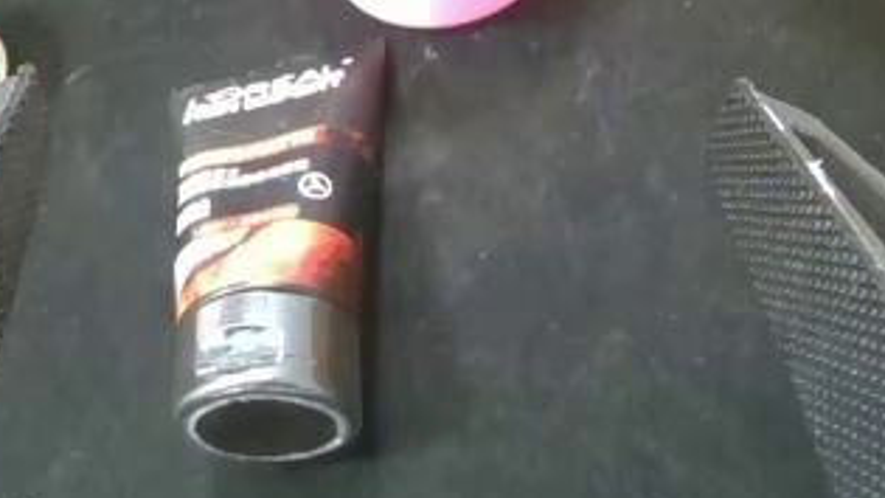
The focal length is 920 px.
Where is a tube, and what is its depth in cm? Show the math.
Location: (276, 195)
Opposite edges: (178, 250), (366, 250)
Apparent span = 366 - 178 = 188 px
Actual span: about 5.2 cm
Depth = focal length * actual span / apparent span = 920 * 5.2 / 188 = 25.4 cm
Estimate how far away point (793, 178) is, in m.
0.099
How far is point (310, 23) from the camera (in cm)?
31.5
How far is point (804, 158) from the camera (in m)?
0.098
